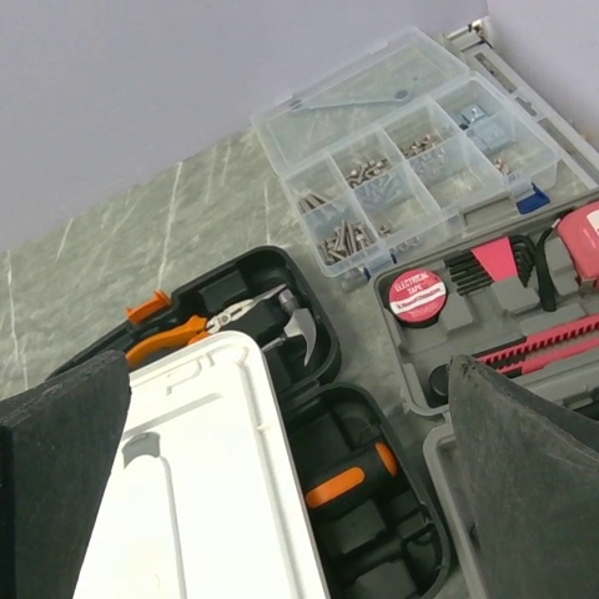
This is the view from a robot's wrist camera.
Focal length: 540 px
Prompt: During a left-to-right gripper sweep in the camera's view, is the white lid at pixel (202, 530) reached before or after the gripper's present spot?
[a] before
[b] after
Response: a

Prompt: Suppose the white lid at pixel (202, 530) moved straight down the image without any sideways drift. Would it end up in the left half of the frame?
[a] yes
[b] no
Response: a

